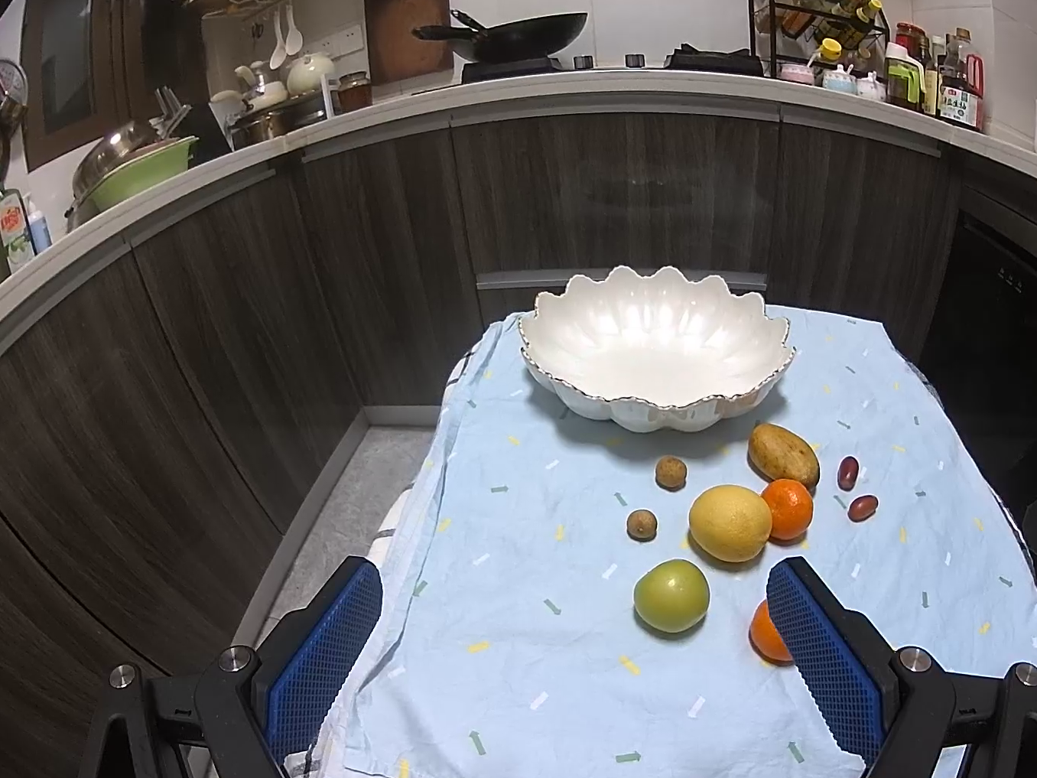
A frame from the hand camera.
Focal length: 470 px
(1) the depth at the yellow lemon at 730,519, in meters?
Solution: about 0.299 m
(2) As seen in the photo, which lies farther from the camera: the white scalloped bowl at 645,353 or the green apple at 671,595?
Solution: the white scalloped bowl
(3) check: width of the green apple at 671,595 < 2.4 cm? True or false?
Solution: false
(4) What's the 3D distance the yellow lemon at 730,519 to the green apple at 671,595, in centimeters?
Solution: about 7.0 cm
